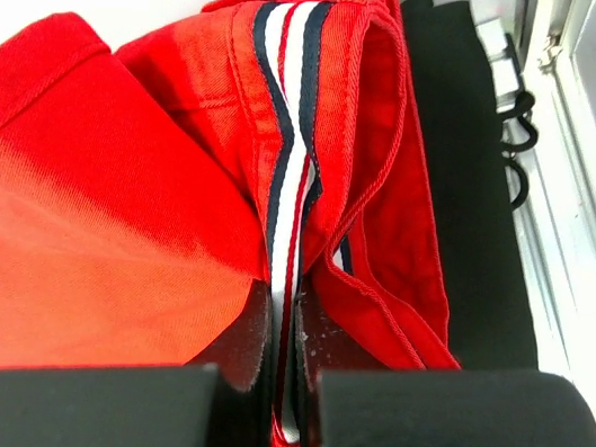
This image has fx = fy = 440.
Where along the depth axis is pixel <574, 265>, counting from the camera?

28.0 centimeters

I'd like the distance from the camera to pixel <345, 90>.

10.9 centimeters

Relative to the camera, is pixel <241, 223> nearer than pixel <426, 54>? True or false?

True

